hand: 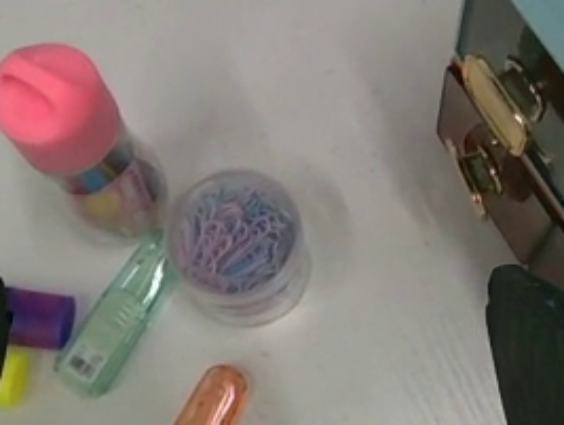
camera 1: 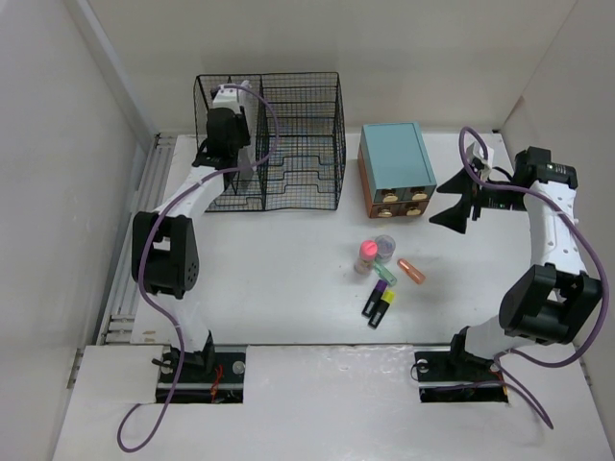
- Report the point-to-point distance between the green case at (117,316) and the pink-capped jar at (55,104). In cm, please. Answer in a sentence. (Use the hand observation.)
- Measured in 3D, the distance from the green case at (117,316) to the pink-capped jar at (55,104) is 12.7 centimeters.
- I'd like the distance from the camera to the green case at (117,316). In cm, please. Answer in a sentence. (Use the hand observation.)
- Relative to the camera, the green case at (117,316) sits at a depth of 38.8 centimeters.
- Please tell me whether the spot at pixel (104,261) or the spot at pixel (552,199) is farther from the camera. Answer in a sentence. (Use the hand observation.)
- Out of the spot at pixel (104,261) and the spot at pixel (552,199), the one further from the camera is the spot at pixel (104,261).
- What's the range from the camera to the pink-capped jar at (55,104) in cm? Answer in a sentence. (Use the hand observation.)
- Looking through the camera, the pink-capped jar at (55,104) is about 29.4 centimeters away.
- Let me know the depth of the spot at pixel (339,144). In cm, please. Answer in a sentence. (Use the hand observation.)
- The estimated depth of the spot at pixel (339,144) from the camera is 41.9 centimeters.
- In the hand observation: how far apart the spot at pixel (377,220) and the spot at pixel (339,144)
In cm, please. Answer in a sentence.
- Going straight from the spot at pixel (377,220) to the spot at pixel (339,144) covers 4.4 centimeters.
